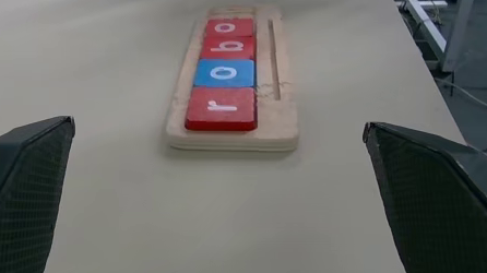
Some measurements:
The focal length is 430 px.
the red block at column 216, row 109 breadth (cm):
3.1
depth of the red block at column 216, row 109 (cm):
20.0
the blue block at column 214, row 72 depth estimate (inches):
9.1
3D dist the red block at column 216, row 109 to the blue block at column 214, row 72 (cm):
3.6
